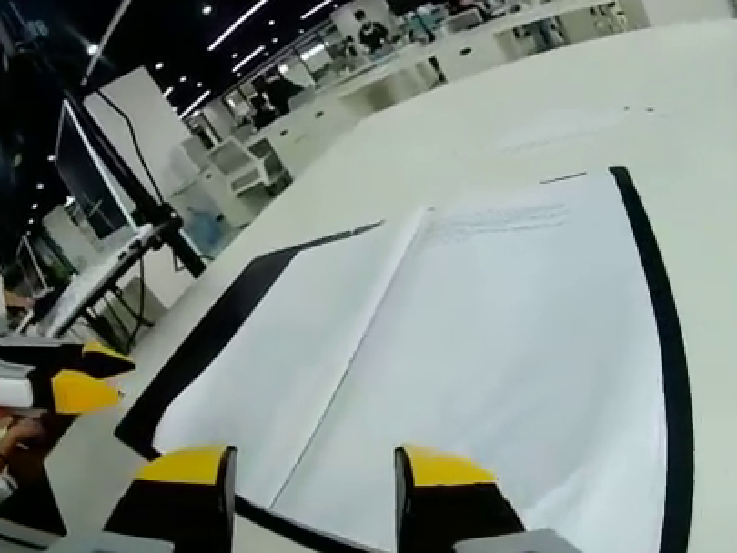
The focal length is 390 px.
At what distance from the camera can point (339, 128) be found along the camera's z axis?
255.6 centimetres

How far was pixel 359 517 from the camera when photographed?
153 millimetres

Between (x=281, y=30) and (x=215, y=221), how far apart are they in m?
3.327

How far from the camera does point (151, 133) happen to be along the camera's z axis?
12.582 feet

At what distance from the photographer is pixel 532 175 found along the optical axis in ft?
1.144

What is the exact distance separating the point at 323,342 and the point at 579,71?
0.642 metres

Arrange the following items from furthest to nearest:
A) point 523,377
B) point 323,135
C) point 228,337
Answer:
1. point 323,135
2. point 228,337
3. point 523,377

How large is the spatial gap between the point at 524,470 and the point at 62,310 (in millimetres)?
644

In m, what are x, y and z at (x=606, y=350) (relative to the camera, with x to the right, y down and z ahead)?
(0.118, 0.034, 0.160)

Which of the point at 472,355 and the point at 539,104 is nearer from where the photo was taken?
the point at 472,355

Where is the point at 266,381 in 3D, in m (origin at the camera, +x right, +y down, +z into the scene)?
(-0.078, 0.082, 0.284)

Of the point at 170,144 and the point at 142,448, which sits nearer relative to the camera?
the point at 142,448

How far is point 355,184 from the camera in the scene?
592 mm

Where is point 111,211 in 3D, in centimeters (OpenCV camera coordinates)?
(-40.7, -10.8, 51.3)

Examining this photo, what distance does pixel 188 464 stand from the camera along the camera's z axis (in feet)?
0.278

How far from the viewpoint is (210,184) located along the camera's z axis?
3.414m

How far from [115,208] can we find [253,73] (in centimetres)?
545.8

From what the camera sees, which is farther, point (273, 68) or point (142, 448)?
point (273, 68)

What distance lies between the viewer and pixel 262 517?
18.5 centimetres

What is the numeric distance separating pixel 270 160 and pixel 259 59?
119.17 inches

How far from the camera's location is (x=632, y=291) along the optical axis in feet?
0.586

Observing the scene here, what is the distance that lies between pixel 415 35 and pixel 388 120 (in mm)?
5191

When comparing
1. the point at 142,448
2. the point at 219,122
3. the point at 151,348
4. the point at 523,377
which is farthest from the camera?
the point at 219,122
